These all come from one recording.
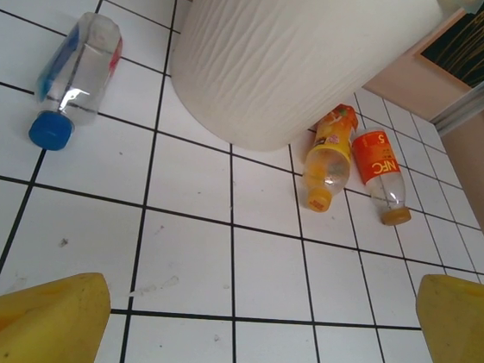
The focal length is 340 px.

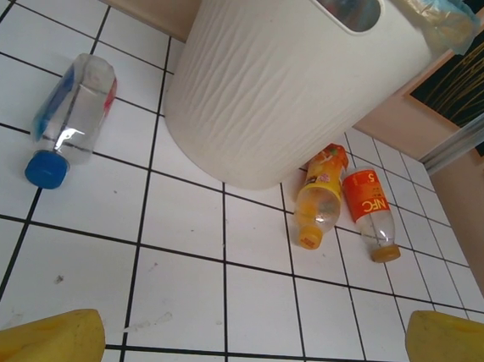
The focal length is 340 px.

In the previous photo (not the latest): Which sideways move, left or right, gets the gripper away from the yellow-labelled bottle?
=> left
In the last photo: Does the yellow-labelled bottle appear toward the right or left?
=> right
